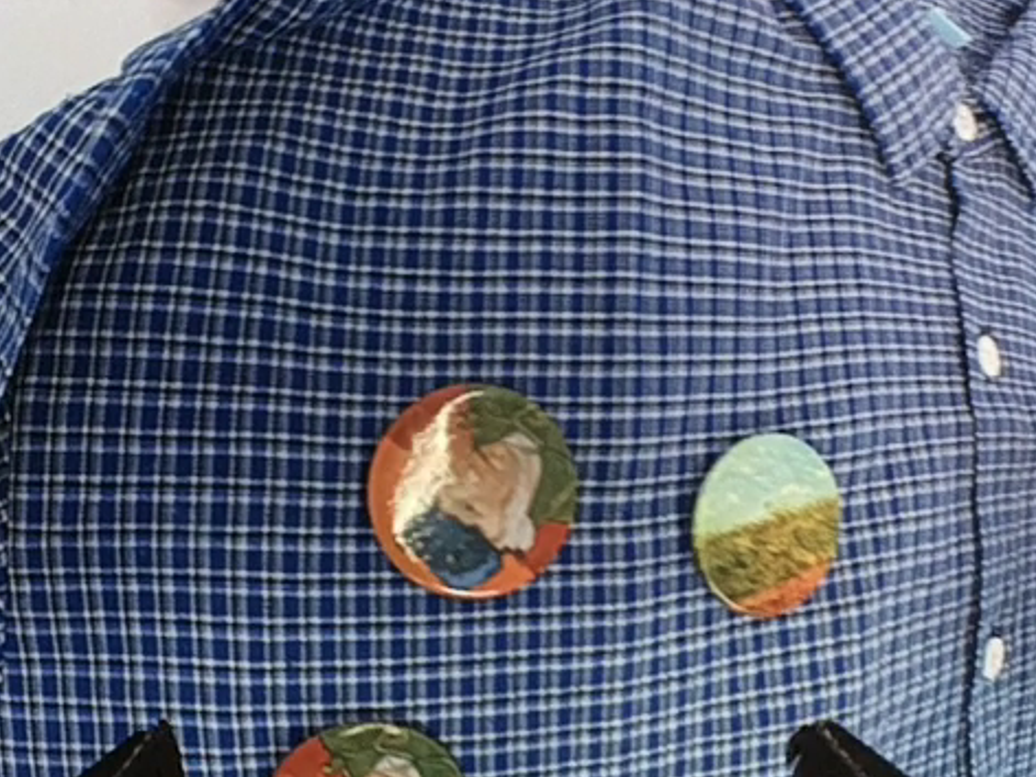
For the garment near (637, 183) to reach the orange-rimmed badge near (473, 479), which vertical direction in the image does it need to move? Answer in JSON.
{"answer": "down"}
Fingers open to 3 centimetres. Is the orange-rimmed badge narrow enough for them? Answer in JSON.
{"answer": false}
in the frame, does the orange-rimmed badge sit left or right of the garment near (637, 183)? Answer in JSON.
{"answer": "left"}
